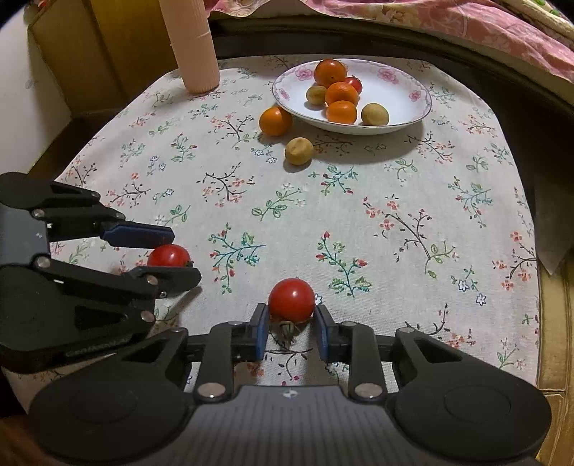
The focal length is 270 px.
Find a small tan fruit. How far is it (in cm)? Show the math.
Position in the image: (299, 151)
Edges: (284, 152), (315, 150)
Size in the image = sqrt((315 - 284)^2 + (152 - 150)^2) = 31 px
Actual size ≈ 2.8 cm
Depth = focal length * actual size / size in the image = 270 * 2.8 / 31 = 24.4 cm
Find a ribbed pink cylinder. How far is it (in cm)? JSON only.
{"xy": [192, 43], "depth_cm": 26.6}
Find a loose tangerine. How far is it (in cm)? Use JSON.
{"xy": [275, 121], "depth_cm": 24.6}
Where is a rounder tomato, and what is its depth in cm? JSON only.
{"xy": [291, 300], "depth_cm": 13.9}
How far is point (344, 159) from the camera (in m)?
0.24
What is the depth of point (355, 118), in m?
0.24
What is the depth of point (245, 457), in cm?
3.7
